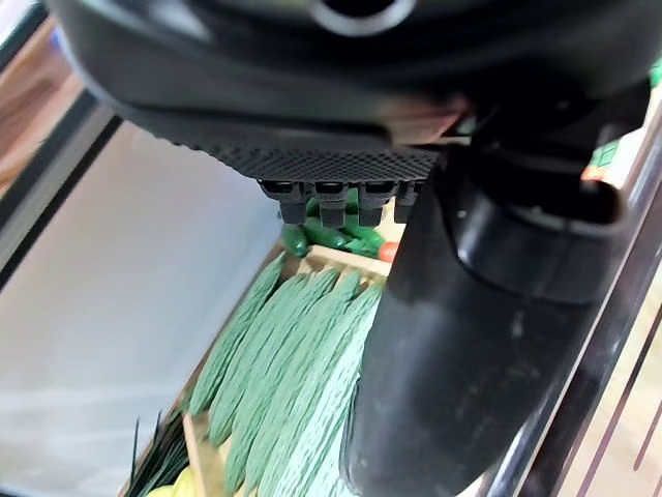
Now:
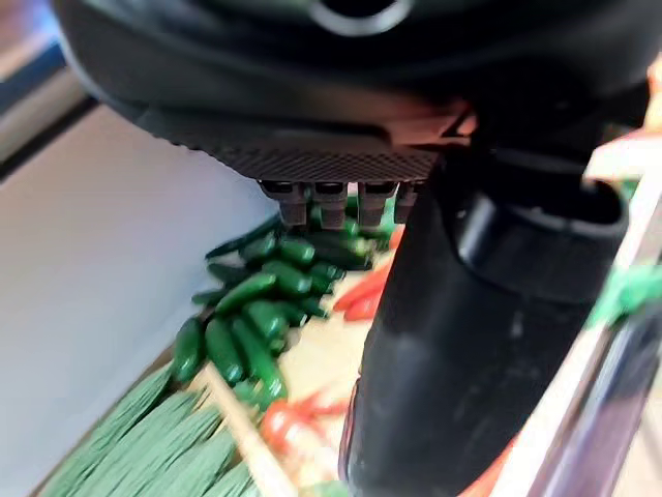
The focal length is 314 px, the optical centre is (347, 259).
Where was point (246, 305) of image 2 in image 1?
hidden
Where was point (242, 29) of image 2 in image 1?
on the gripper
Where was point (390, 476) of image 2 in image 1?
on the gripper
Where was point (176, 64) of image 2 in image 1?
on the gripper
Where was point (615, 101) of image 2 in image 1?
on the gripper
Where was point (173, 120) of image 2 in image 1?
on the gripper
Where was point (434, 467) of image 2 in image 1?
on the gripper
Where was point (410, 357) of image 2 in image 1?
on the gripper
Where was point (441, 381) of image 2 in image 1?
on the gripper
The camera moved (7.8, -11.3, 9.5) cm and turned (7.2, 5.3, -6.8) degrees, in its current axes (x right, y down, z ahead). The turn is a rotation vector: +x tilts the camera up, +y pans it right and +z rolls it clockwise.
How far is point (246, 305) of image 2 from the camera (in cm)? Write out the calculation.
Same point in image 1: hidden, so can't triangulate
Depth by eye ≈ 53.3 cm
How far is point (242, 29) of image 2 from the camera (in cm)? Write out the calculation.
Same point in image 1: it moves with the camera, so can't triangulate
Depth by eye ≈ 3.7 cm
